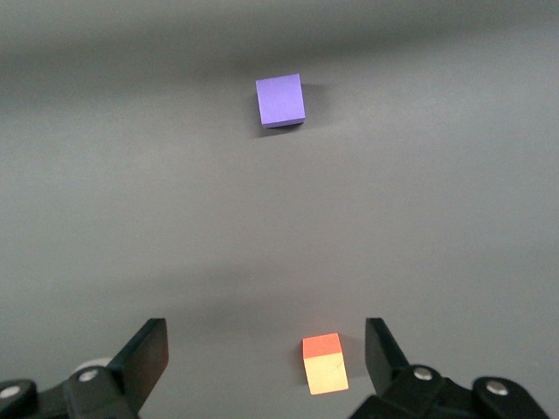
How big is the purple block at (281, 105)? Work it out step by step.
Physical size ~ 6.5 cm
Edge pixels: (277, 76), (284, 125)
Apparent size = sqrt((284 - 277)**2 + (125 - 76)**2) = 49 px
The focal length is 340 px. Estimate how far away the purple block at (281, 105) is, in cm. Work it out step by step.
Distance from the camera = focal length * physical size / apparent size = 340 * 6.5 / 49 = 45.1 cm
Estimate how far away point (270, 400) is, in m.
0.592
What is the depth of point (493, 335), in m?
0.561
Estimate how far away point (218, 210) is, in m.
0.548
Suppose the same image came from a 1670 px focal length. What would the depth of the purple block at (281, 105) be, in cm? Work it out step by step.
Distance from the camera = focal length * physical size / apparent size = 1670 * 6.5 / 49 = 221.5 cm
